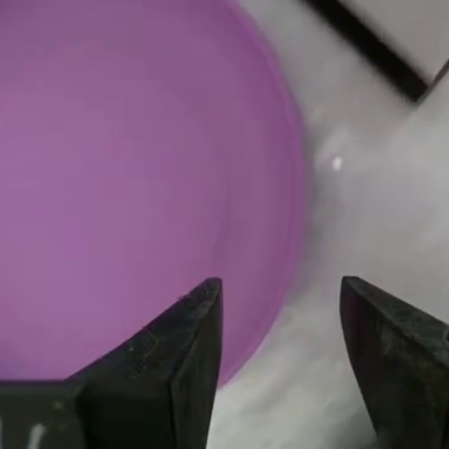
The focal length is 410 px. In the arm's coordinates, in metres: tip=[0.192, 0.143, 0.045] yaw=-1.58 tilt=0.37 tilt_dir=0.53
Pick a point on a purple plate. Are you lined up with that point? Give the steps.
Purple plate: at (69, 187)
Going straight down, the gripper lands at: (303, 262)
Error right in the image ≈ -0.119 m
Error up in the image ≈ 0.037 m
Image right, in the arm's axes = (cos(yaw), sin(yaw)) = (cos(-1.58), sin(-1.58)) = (-0.009, -1.000)
Image up, in the arm's axes = (-sin(yaw), cos(yaw)) = (1.000, -0.009)
Move = error right × image right + error up × image up = -0.119 × (-0.009, -1.000) + 0.037 × (1.000, -0.009) = (0.038, 0.119) m
Target = tip + move = (0.192, 0.143) + (0.038, 0.119) = (0.230, 0.262) m
Length of the move = √(0.038² + 0.119²) = 0.125 m
Lined up (within 0.02 m)? 0.125 ≥ 0.02, so no
